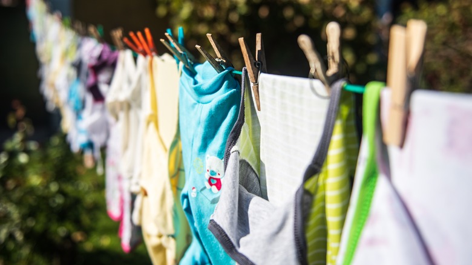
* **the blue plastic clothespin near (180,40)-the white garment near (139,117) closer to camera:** The blue plastic clothespin.
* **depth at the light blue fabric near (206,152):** 102.7 cm.
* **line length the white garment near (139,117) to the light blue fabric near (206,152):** 34.8 cm.
